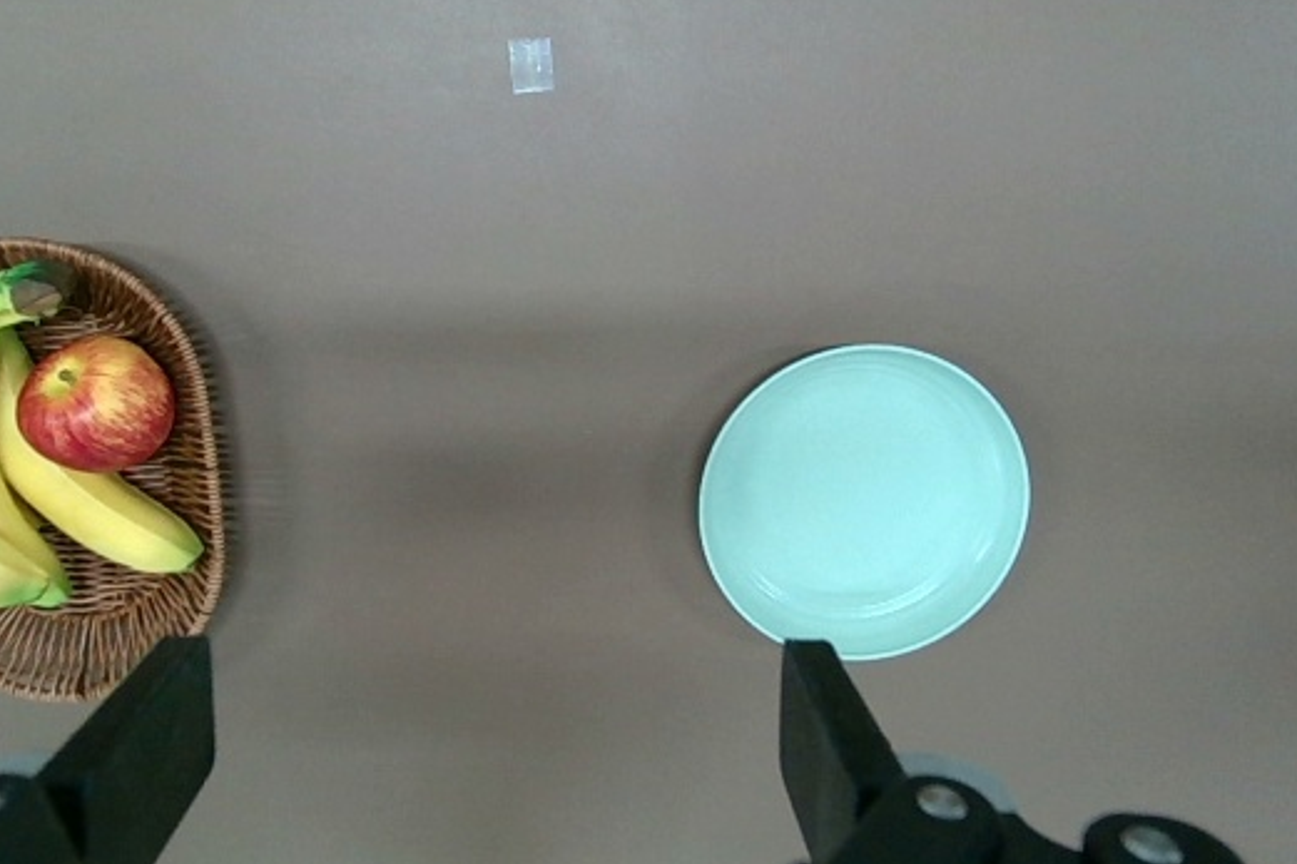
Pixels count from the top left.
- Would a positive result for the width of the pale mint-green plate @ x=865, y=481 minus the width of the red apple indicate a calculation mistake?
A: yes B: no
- B
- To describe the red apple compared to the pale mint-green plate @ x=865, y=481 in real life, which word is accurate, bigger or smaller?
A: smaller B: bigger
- A
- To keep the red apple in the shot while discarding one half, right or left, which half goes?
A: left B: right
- B
